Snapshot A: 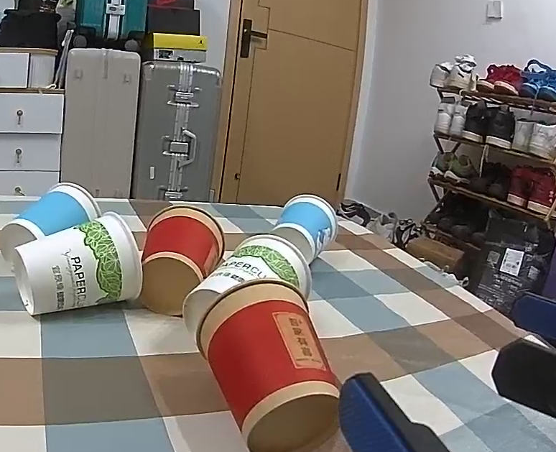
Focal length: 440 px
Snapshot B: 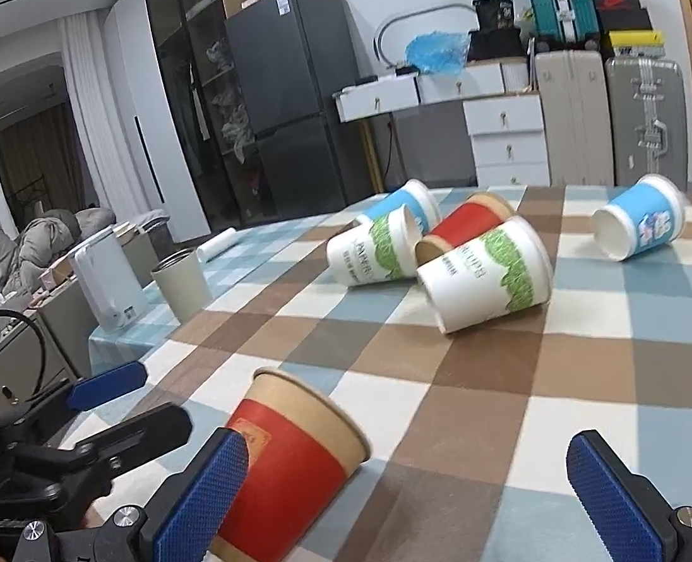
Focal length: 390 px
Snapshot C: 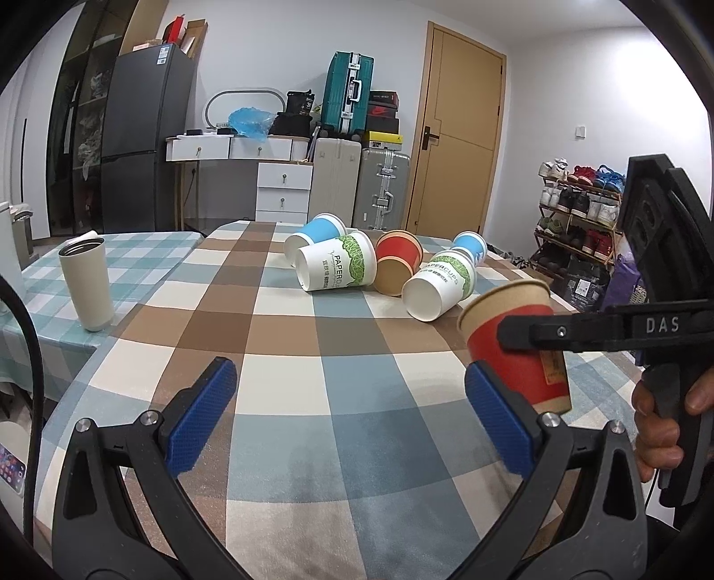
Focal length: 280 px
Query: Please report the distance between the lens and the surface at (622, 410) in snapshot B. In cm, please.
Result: 17 centimeters
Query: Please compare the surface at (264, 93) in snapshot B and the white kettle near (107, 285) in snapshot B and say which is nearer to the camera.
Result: the white kettle near (107, 285) in snapshot B
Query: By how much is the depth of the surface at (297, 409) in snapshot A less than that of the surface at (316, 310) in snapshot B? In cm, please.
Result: 17 centimeters
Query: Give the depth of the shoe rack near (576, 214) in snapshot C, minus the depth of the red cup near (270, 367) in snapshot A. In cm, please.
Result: 114 centimeters
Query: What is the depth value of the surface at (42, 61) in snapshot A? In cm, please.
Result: 156 centimeters
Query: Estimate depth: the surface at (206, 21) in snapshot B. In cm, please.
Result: 240 centimeters
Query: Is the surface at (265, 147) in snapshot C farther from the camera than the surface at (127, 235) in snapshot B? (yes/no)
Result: yes
